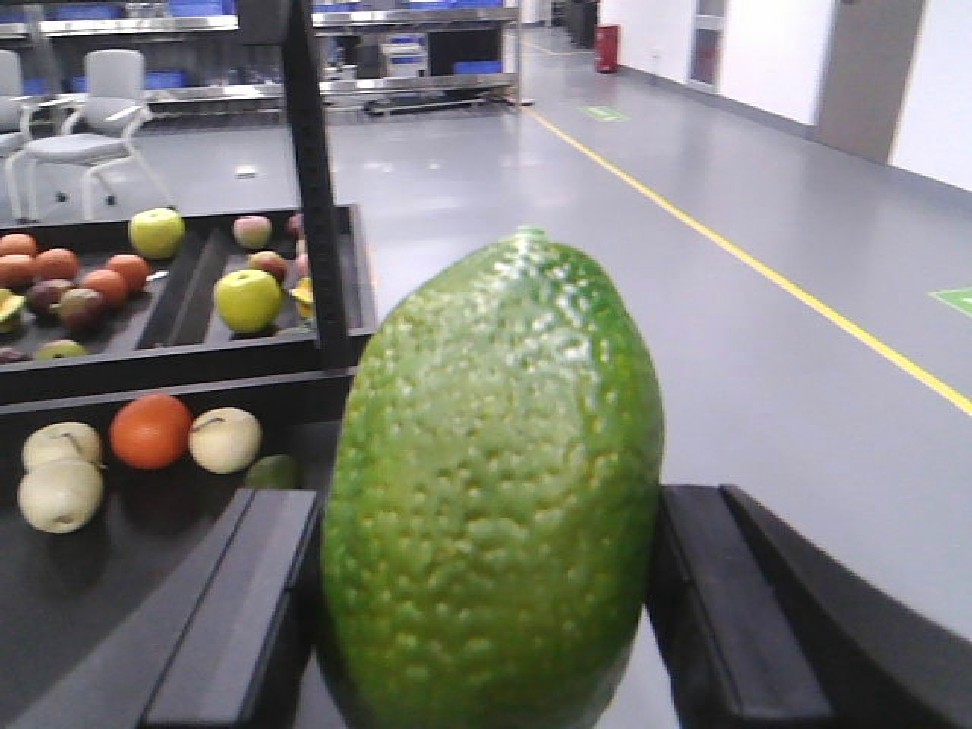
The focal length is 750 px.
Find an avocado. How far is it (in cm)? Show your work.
Location: (494, 457)
Edges: (334, 468), (656, 497)
Span in the image = √((656 - 334)² + (497 - 468)²) = 323 px
Real span ≈ 4.7 cm
Depth = focal length × real span / span in the image = 750 × 4.7 / 323 = 10.9 cm
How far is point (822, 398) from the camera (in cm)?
247.4
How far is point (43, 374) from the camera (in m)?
1.070
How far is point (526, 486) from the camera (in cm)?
9.9
